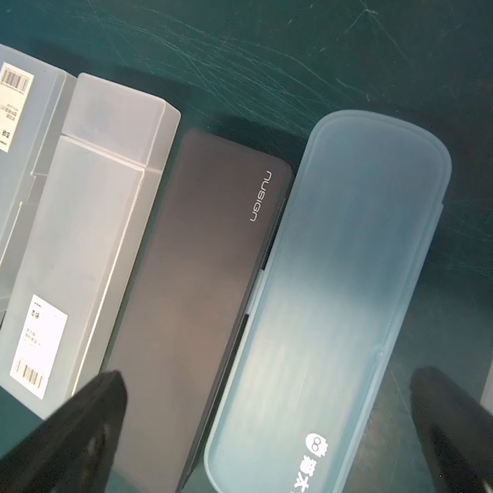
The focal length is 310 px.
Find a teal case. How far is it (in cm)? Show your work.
Position in the image: (364, 208)
Edge pixels: (259, 293), (395, 340)
Apparent size = sqrt((395 - 259)^2 + (340 - 293)^2) = 144 px
Real size: about 7.4 cm
Distance = focal length * real size / apparent size = 310 * 7.4 / 144 = 15.9 cm
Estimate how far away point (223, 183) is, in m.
0.18
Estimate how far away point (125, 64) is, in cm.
22.9
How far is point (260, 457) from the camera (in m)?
0.17
